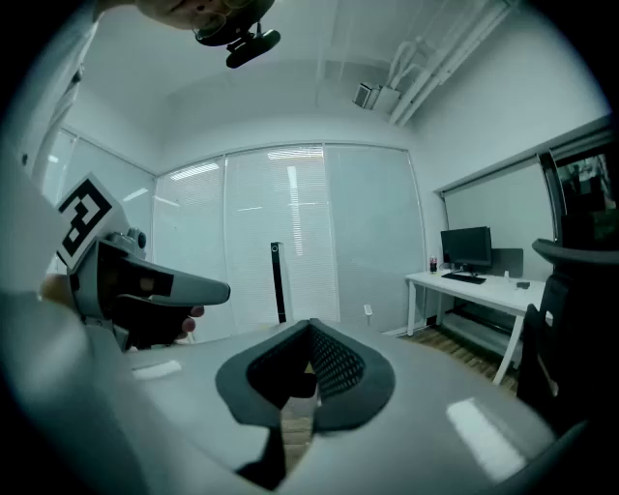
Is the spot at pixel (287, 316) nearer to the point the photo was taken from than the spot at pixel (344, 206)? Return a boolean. true
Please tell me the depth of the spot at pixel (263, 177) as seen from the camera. I'd say 1.48m.
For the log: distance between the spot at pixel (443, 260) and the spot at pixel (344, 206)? About 1.39m, straight-line.
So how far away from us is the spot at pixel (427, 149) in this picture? Roughly 1.49m.
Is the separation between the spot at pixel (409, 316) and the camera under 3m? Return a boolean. true
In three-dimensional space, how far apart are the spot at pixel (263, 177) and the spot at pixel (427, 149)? ~2.23m
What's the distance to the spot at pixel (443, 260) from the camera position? 1.42m or so.
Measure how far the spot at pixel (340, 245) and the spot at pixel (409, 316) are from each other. It's about 1.20m.
